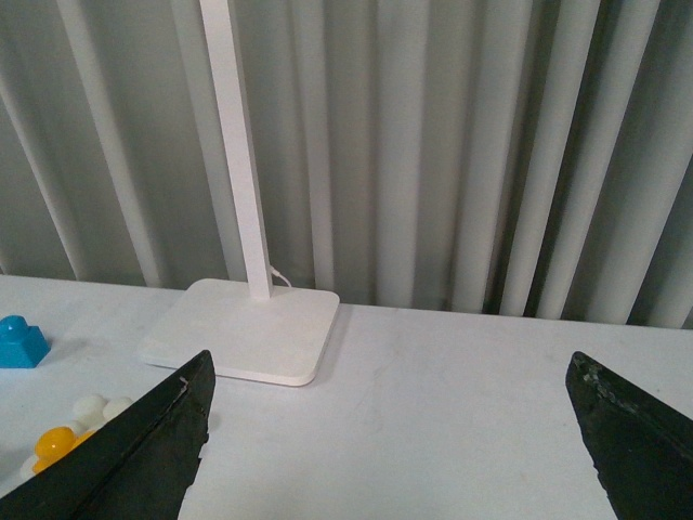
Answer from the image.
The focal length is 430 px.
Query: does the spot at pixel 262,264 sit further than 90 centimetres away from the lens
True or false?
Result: False.
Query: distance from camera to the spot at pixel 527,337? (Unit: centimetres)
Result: 53.3 centimetres.
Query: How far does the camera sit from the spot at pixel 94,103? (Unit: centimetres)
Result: Estimated at 54.1 centimetres.
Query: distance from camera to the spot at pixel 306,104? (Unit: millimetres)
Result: I'd estimate 515 millimetres.
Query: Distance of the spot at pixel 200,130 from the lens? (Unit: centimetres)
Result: Maybe 55.1 centimetres.
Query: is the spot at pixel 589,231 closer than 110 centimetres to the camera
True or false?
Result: True.
